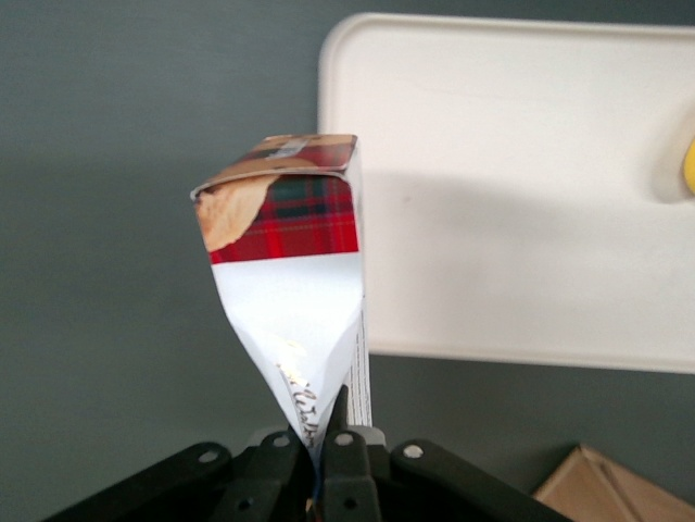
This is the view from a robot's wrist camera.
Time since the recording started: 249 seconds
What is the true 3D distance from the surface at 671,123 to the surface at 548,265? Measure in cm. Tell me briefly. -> Around 13 cm, point to point.
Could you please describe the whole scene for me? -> A black gripper is holding a crumpled carton with a red tartan pattern and a white side above a dark grey-green surface. A white tray with rounded corners lies to the right, with part of a yellow object on it. A brown cardboard-like item is partly visible in the lower right corner.
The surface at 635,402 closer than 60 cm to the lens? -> yes
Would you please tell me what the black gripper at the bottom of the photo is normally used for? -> Grasping and holding objects.
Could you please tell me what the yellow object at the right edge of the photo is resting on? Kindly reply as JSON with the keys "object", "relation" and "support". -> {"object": "yellow object", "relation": "on", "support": "white tray"}
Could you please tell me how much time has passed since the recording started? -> 249 seconds have passed since the recording started.
